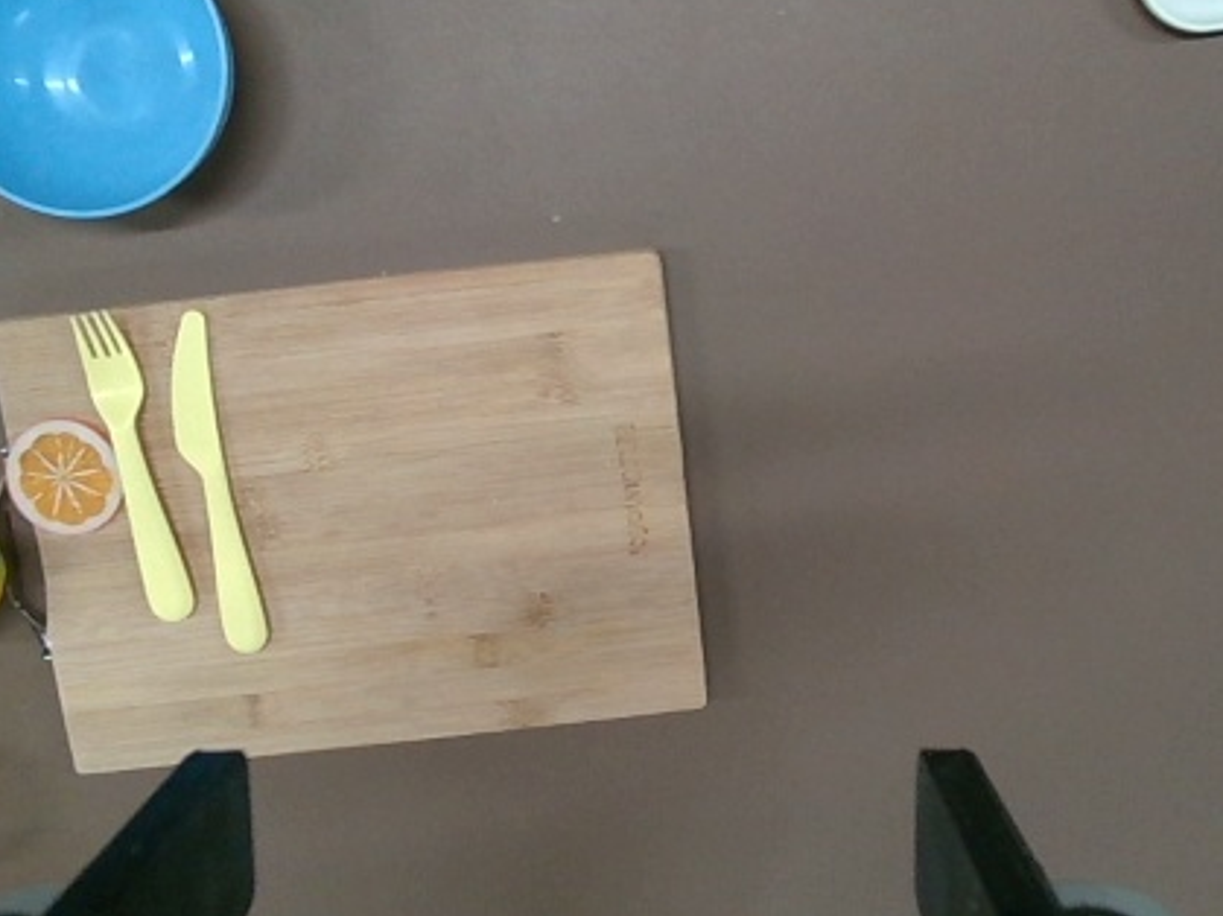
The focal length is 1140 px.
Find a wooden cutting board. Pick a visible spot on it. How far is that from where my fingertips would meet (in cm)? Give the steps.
Where the fingertips would meet: pixel (586, 775), depth ≈ 16.4 cm
Wooden cutting board: pixel (456, 439), depth ≈ 56.0 cm
Ahead = object depth − fingertip depth = 56.0 − 16.4 = 39.6 cm
Right of the fingertips ≈ -8.9 cm
Down from the fingertips ≈ -1.7 cm
Total distance = √(ahead² + right² + down²) = √(39.6² + (-8.9)² + (-1.7)²) = 40.6 cm
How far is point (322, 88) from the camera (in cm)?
54.7
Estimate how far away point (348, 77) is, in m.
0.55
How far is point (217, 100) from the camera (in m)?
0.52
